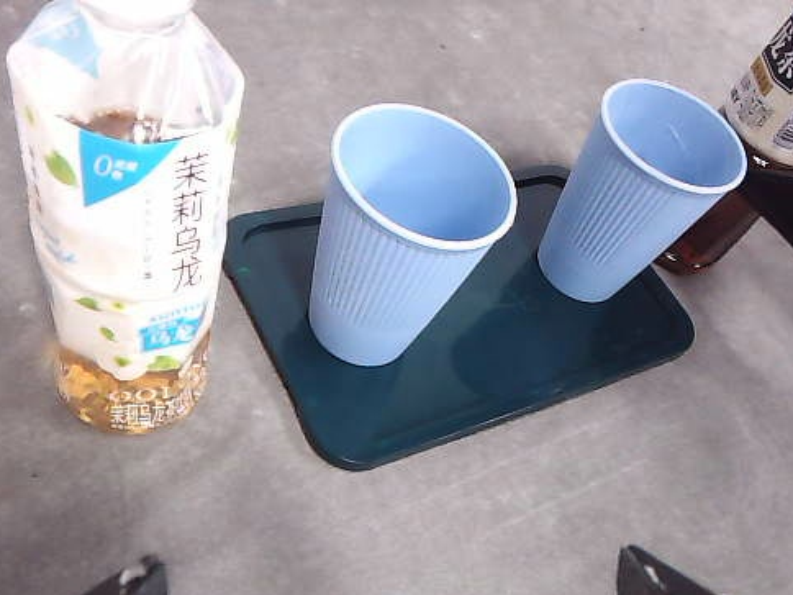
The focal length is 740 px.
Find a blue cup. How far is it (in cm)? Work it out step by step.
Position in the image: (613, 204)
Endpoints: (585, 142), (672, 240)
Size in the image = √((672 − 585)² + (240 − 142)²) = 131 px
True size ≈ 7.2 cm
Depth = focal length × true size / size in the image = 740 × 7.2 / 131 = 40.7 cm
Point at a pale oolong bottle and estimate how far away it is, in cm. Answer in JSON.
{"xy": [128, 90], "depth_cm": 19.9}
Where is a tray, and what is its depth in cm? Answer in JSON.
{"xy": [510, 348], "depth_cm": 42.2}
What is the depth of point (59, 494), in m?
0.309
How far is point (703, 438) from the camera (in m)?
0.436
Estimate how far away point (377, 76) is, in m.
0.518
